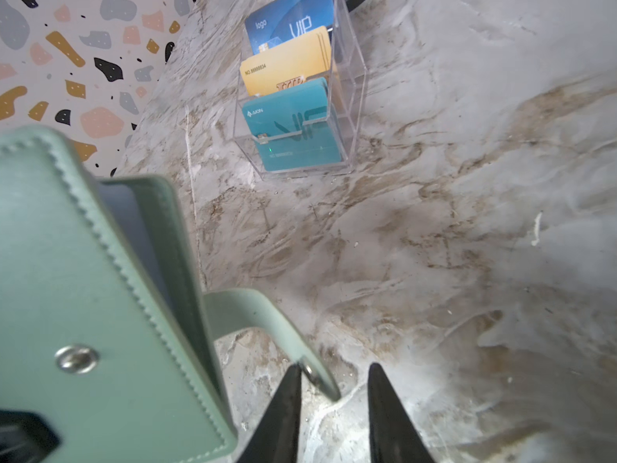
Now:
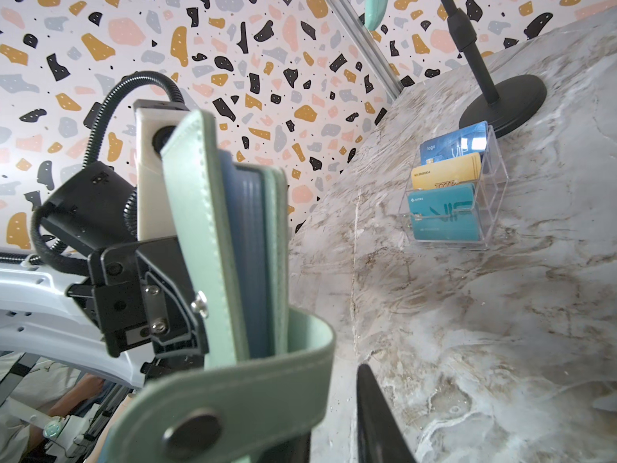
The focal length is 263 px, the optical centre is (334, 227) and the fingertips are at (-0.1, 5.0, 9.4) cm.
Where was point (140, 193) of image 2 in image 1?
out of view
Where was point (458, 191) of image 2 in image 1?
[307, 92]
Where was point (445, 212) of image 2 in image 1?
[296, 127]
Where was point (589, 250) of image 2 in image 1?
[460, 156]
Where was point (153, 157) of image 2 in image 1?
out of view
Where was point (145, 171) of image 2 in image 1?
out of view
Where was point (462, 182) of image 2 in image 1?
[310, 77]
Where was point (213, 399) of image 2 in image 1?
out of view
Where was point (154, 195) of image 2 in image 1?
out of view
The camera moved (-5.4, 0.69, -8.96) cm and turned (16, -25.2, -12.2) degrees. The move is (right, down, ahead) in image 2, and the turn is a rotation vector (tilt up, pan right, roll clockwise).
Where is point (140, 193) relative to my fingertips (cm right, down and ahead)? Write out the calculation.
Same point in image 1: out of view, so can't triangulate
Estimated depth: about 16.3 cm
Right of the camera = (x - centre x) * depth / focal length = (140 - 334) * 16.3 / 263 = -12.0 cm
Down from the camera = (y - centre y) * depth / focal length = (193 - 227) * 16.3 / 263 = -2.1 cm
From the fingertips = (right, down, depth) - fingertips = (-12.0, -2.1, 16.3) - (-0.1, 5.0, 9.4) = (-11.9, -7.1, 6.9) cm
Between the fingers? no
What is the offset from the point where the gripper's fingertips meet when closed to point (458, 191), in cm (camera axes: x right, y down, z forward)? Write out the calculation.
Same point in image 1: (307, 92)
Lens distortion: small, but non-square pixels can throw off triangulation
Estimated depth: about 29.2 cm
Right of the camera: about 13.8 cm
Down from the camera: about -3.8 cm
From the fingertips = (right, down, depth) - fingertips = (13.8, -3.8, 29.2) - (-0.1, 5.0, 9.4) = (13.9, -8.8, 19.8) cm
Between the fingers? no
